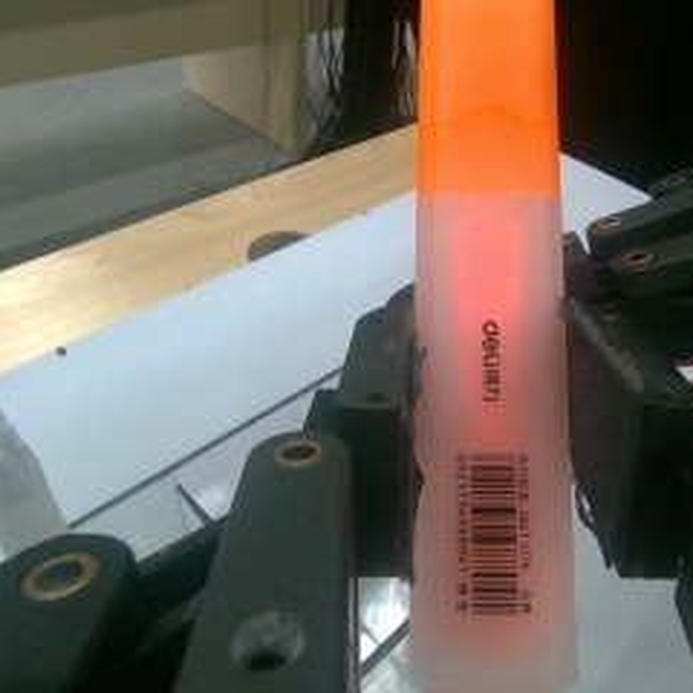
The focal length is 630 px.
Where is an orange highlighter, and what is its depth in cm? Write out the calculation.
Position in the image: (489, 642)
Edge pixels: (423, 346), (561, 346)
Size in pixels = 561 - 423 = 138 px
Actual size: about 2.0 cm
Distance from the camera = focal length * actual size / size in pixels = 630 * 2.0 / 138 = 9.1 cm
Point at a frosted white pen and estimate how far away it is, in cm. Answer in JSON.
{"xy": [1, 469], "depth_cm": 10.7}
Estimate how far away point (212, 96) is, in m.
2.057
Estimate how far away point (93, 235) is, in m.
1.496
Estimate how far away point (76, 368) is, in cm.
28.9
